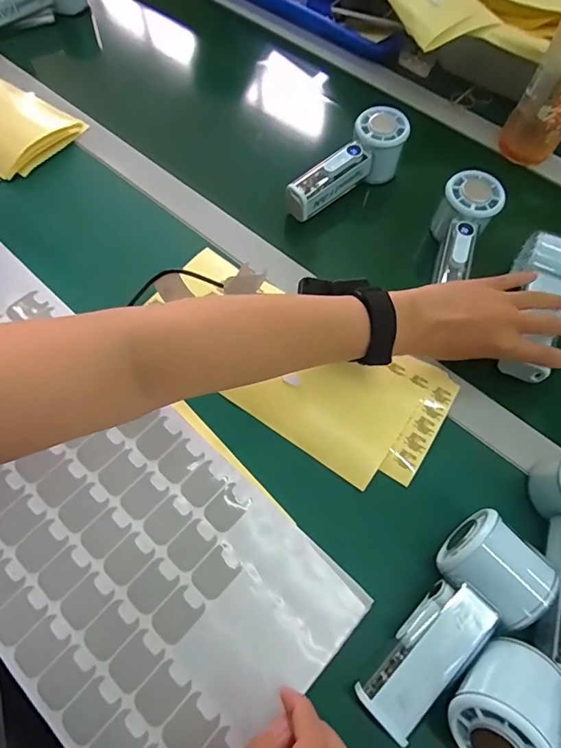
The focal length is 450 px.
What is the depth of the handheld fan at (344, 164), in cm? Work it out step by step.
Opposite edges: (299, 221), (406, 116)
Physical size ≈ 16.4 cm
Size in the image = sqrt((406 - 299)^2 + (221 - 116)^2) = 150 px
Distance = focal length * physical size / size in the image = 450 * 16.4 / 150 = 49.2 cm
